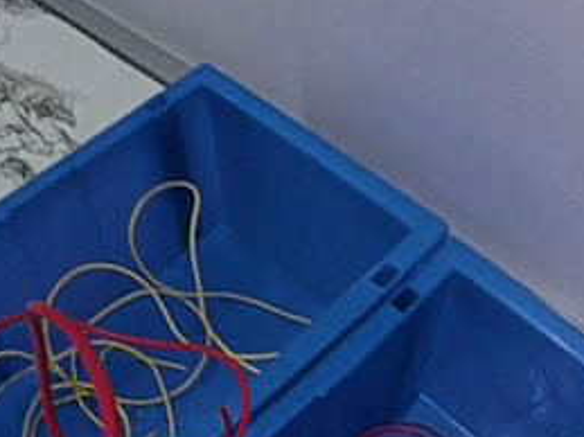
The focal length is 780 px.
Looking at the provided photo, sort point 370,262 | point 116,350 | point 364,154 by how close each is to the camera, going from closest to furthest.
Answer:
1. point 370,262
2. point 116,350
3. point 364,154

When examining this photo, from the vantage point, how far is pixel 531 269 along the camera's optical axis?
429 mm

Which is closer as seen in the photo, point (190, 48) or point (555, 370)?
point (555, 370)

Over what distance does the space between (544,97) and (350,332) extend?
0.146 m

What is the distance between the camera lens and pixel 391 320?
0.969ft

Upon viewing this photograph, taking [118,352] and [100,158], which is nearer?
[100,158]

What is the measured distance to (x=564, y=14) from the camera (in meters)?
0.310

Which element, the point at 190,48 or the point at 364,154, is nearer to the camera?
the point at 364,154

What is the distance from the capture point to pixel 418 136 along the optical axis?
16.85 inches

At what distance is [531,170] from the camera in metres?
0.384

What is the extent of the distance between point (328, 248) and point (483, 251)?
0.395 feet

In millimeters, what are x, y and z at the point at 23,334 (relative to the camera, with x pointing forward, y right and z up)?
(380, -135, -62)

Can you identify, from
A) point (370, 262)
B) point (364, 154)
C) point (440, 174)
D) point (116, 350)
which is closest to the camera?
point (370, 262)

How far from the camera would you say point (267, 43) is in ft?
1.554

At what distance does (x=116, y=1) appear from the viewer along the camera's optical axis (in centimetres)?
57.3

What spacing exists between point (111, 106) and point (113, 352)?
7.78 inches

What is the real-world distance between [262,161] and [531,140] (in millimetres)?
133

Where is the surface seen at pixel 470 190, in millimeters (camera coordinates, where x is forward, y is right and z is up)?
(426, 99, 14)

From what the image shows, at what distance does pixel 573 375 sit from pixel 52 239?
239 millimetres

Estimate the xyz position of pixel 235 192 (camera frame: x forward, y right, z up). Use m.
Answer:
(0.414, -0.030, 0.014)

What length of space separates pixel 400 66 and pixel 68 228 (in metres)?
0.189

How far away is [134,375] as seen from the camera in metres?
0.394

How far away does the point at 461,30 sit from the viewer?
0.357m
